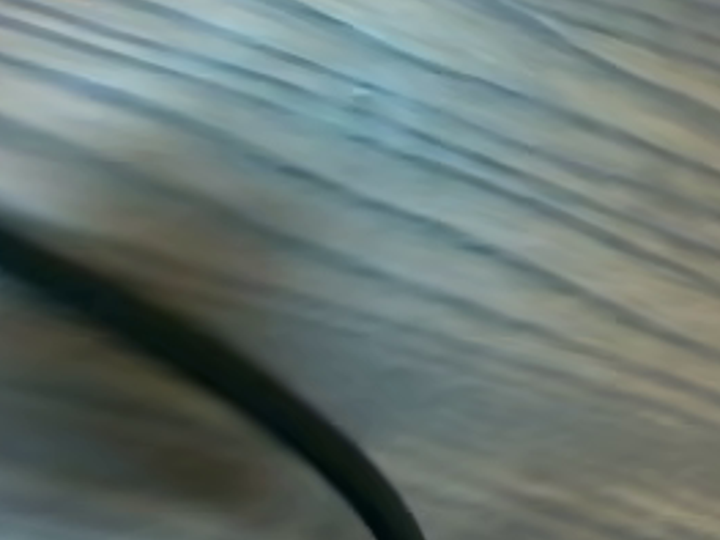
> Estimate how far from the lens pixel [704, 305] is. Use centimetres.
roughly 14.5 centimetres
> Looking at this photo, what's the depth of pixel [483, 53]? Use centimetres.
roughly 13.8 centimetres
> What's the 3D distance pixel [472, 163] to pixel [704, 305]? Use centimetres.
roughly 4.7 centimetres
